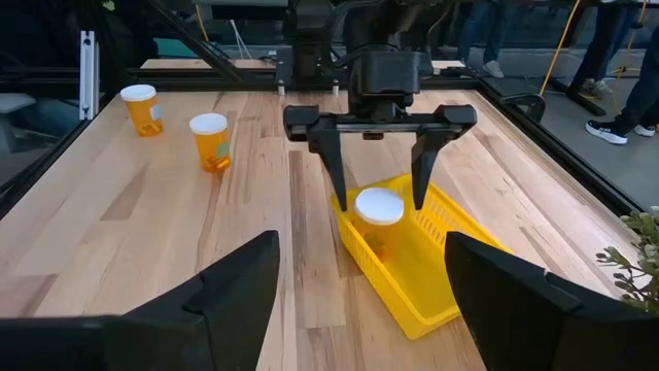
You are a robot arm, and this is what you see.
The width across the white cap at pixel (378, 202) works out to 4 centimetres.
